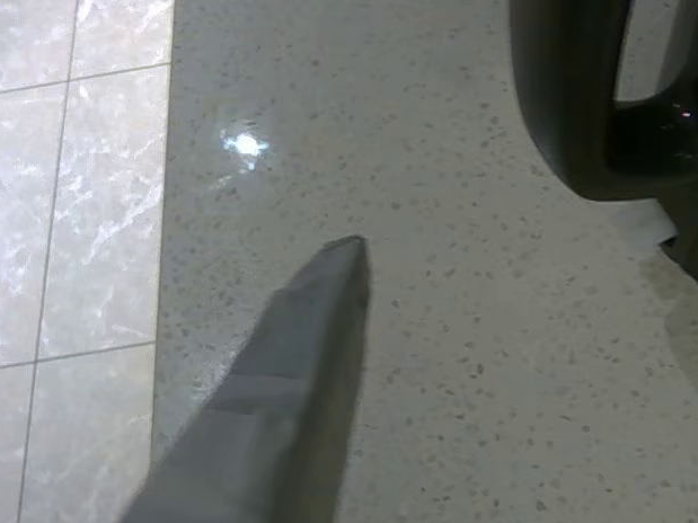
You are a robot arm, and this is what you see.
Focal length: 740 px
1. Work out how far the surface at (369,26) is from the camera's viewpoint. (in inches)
13.8 inches
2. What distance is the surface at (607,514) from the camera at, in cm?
23.0 centimetres
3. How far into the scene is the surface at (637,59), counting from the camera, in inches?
12.6 inches
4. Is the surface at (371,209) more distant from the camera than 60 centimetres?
No
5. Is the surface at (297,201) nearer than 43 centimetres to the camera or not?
Yes
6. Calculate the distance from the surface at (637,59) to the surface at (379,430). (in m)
0.203 metres
